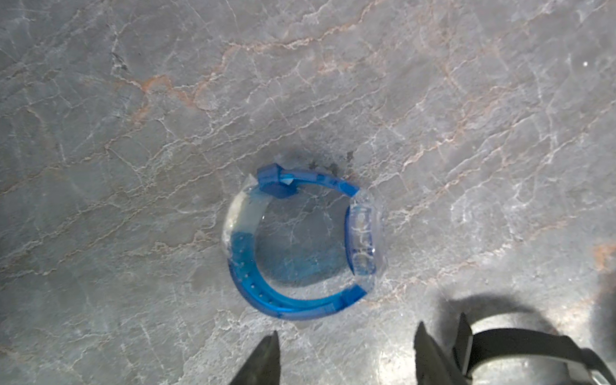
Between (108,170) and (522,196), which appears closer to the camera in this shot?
(522,196)

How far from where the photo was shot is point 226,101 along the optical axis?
0.17 meters

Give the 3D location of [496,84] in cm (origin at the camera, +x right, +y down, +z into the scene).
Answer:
(9.9, -5.3, 14.1)

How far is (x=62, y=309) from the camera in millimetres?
186

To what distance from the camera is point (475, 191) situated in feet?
0.48

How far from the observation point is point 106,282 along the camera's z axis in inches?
7.14

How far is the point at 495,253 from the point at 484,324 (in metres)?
0.04

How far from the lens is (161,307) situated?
17.7cm

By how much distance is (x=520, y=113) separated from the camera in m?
0.14

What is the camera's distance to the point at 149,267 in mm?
177

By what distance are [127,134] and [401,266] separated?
164 mm

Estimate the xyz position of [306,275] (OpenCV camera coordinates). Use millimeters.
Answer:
(0, 42, 162)

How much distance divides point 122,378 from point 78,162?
0.376 feet

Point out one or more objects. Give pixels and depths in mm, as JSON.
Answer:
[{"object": "blue watch", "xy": [300, 243], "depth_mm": 162}]

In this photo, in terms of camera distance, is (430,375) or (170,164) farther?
(170,164)

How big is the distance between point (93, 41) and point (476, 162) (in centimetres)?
21.8

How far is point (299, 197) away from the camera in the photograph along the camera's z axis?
161 millimetres

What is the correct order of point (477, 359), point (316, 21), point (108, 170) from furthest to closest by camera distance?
1. point (108, 170)
2. point (316, 21)
3. point (477, 359)
